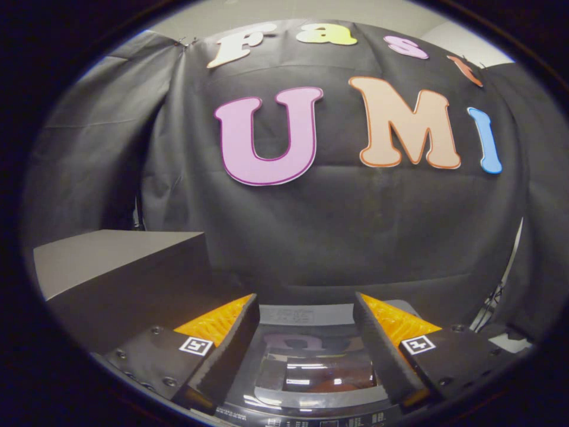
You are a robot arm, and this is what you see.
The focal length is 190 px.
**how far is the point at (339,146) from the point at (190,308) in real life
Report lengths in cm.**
approximately 47.0 cm

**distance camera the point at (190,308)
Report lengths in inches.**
approximately 9.0 in

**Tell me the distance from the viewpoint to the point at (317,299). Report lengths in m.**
approximately 0.491 m

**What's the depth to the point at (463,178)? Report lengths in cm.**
approximately 36.8 cm

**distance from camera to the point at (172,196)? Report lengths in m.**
approximately 0.541 m

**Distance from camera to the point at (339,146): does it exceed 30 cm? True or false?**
true

